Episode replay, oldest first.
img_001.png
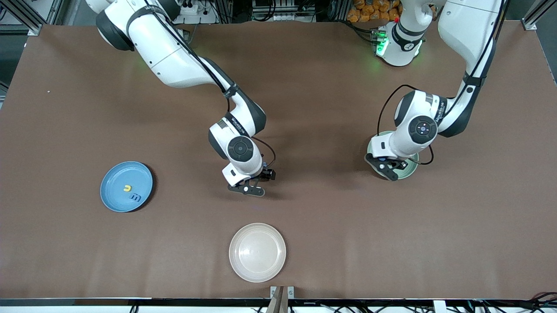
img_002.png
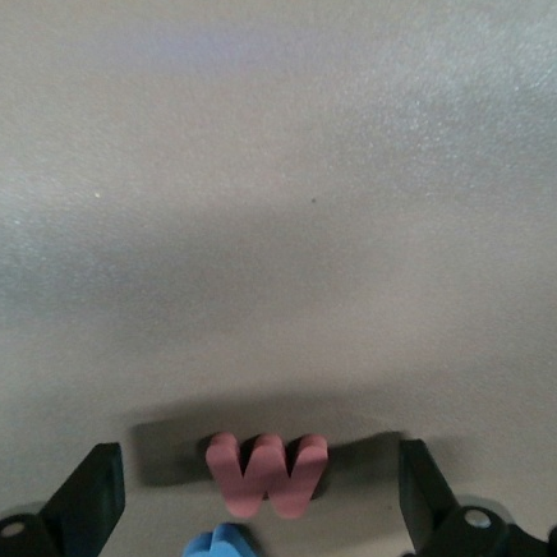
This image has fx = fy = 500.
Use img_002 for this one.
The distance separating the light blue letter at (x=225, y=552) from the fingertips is 3.2 cm.
